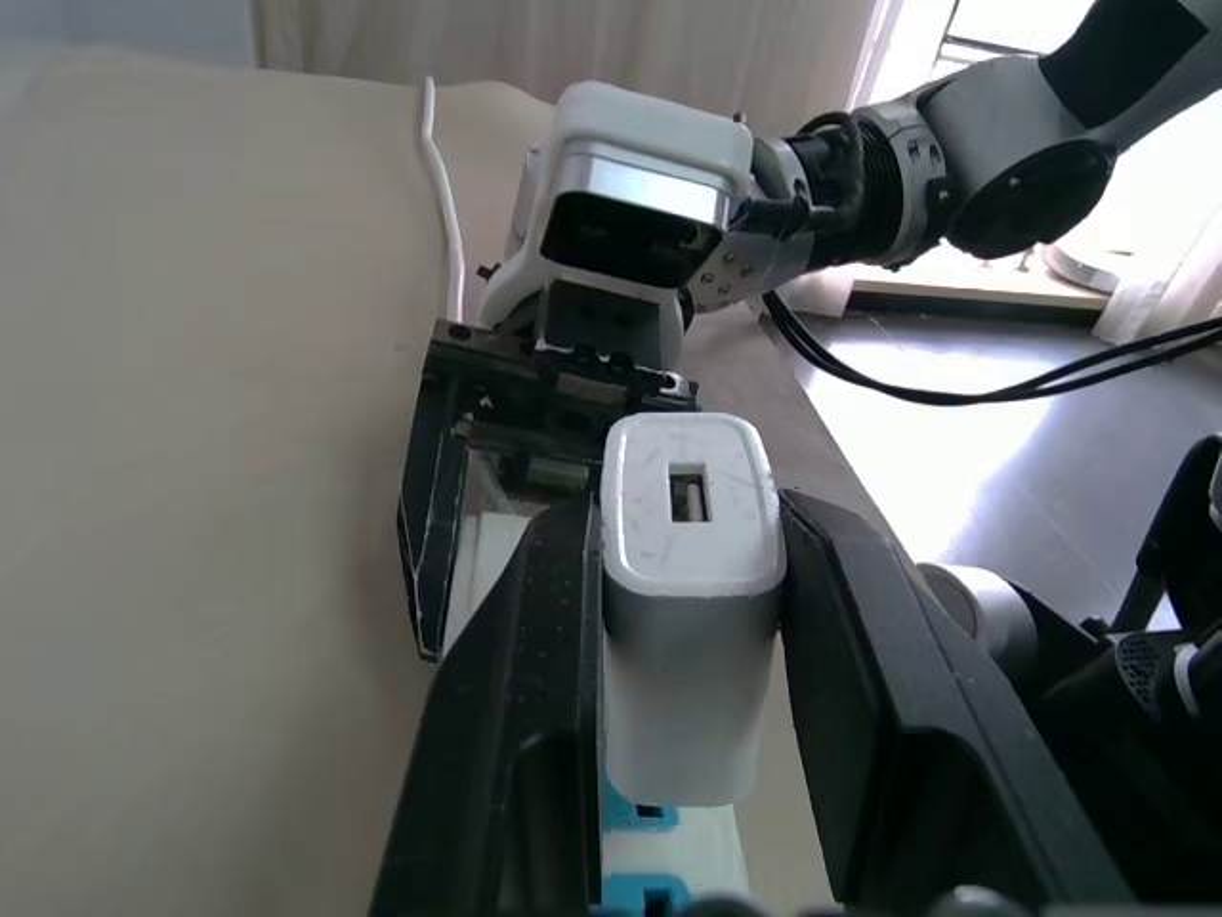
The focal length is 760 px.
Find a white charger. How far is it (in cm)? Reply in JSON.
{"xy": [688, 602], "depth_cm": 8.5}
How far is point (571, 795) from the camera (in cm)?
6.2
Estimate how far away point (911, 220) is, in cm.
29.9
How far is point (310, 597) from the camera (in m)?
0.20
